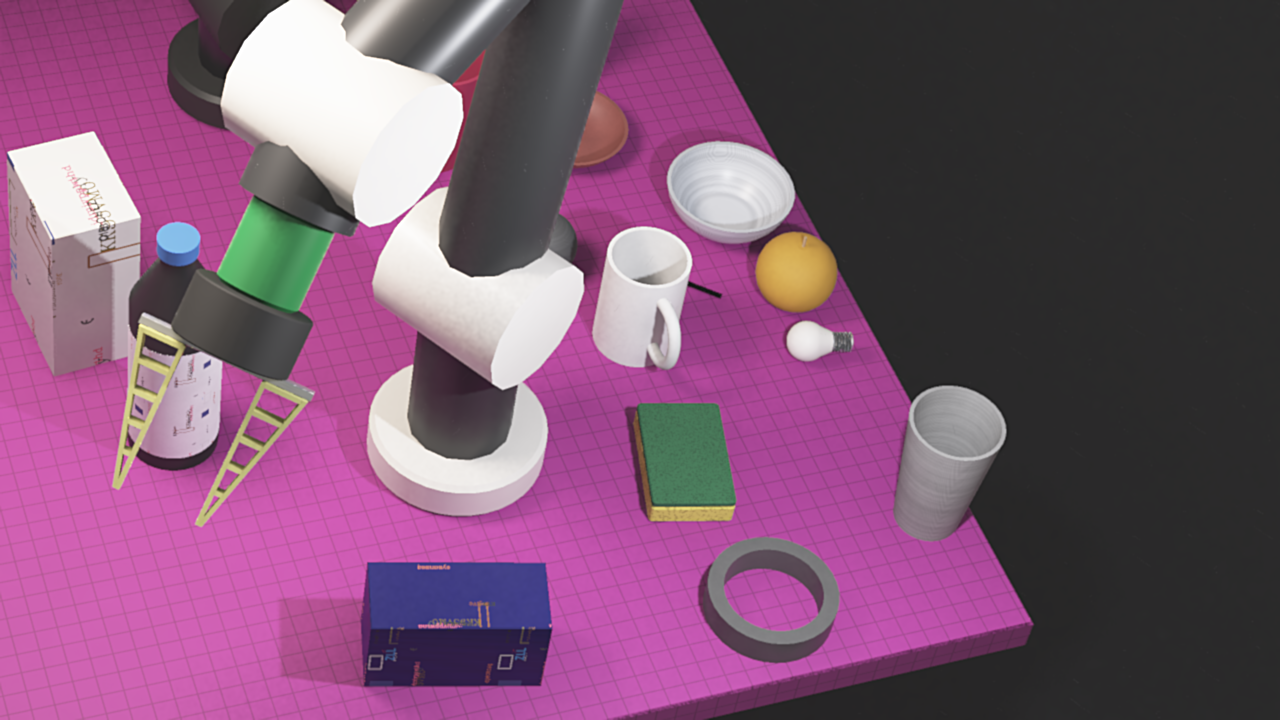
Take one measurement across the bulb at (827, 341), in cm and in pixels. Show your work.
Physical span ≈ 5.5 cm
Endpoints: (787, 341), (852, 341)
Span in the image = 852 - 787 = 65 px
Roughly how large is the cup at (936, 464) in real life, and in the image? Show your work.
Physical span ≈ 12.3 cm
Endpoints: (904, 530), (973, 391)
Span in the image = sqrt((973 - 904)^2 + (530 - 391)^2) = 155 px
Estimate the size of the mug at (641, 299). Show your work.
Physical span ≈ 11.2 cm
Endpoints: (632, 366), (651, 228)
Span in the image = sqrt((651 - 632)^2 + (366 - 228)^2) = 139 px
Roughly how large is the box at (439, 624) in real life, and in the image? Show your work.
Physical span ≈ 13.3 cm
Endpoints: (361, 624), (551, 624)
Span in the image = 551 - 361 = 190 px
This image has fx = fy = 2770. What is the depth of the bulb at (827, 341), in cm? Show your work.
Depth = focal length * physical span / span in the image = 2770 * 5.5 / 65 = 234.4 cm
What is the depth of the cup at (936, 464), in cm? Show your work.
Depth = focal length * physical span / span in the image = 2770 * 12.3 / 155 = 219.8 cm
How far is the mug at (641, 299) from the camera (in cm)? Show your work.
Depth = focal length * physical span / span in the image = 2770 * 11.2 / 139 = 223.2 cm
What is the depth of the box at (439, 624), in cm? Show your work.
Depth = focal length * physical span / span in the image = 2770 * 13.3 / 190 = 193.9 cm
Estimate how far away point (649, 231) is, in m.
2.20
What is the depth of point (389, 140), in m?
1.71
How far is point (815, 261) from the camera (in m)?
2.25
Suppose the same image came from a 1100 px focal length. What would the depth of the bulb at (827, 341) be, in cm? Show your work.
Depth = focal length * physical span / span in the image = 1100 * 5.5 / 65 = 93.1 cm
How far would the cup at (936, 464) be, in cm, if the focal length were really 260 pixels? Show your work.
Depth = focal length * physical span / span in the image = 260 * 12.3 / 155 = 20.6 cm
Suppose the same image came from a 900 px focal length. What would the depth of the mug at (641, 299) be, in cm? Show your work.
Depth = focal length * physical span / span in the image = 900 * 11.2 / 139 = 72.5 cm
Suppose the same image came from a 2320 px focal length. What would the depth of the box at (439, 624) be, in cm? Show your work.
Depth = focal length * physical span / span in the image = 2320 * 13.3 / 190 = 162.4 cm
